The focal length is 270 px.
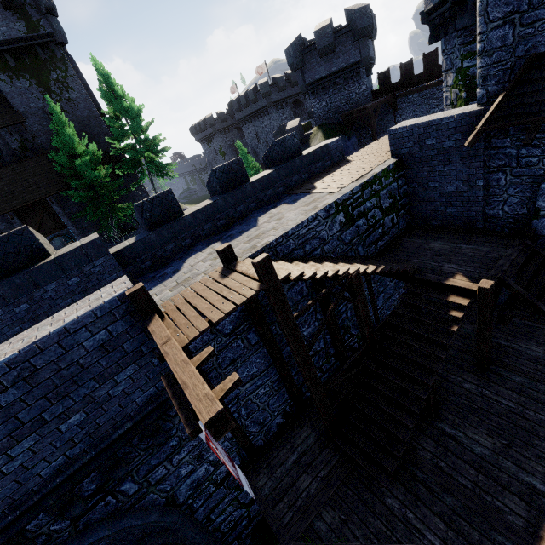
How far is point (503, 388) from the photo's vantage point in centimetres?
796

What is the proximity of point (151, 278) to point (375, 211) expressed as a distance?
8013 mm

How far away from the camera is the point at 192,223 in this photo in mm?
9656

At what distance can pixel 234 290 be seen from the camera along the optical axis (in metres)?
5.56

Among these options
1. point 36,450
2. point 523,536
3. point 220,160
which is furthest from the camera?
point 220,160

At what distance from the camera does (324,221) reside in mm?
8484

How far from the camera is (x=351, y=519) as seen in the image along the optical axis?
672 cm

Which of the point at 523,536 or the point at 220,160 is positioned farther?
the point at 220,160

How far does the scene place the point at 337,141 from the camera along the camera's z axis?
12.8 metres

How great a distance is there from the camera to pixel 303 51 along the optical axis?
23.0 metres

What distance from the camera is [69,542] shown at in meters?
6.02

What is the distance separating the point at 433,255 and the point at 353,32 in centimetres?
2157

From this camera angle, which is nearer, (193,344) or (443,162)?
(193,344)

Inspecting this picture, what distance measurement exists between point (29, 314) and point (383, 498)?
409 inches

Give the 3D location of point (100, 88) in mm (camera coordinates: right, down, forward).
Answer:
(-13783, -14668, 21781)

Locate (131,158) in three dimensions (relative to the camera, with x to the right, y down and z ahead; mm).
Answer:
(-12518, -10097, 24203)

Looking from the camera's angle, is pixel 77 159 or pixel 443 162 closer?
pixel 443 162

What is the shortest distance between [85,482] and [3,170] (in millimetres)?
27750

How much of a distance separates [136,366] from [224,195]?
669 cm

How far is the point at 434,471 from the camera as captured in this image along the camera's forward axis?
22.7ft

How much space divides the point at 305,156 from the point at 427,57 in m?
17.9

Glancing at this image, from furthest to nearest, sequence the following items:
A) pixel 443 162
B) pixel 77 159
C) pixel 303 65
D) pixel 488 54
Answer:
pixel 303 65 → pixel 77 159 → pixel 443 162 → pixel 488 54

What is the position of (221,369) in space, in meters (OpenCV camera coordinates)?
(-1.38, 2.64, 7.43)
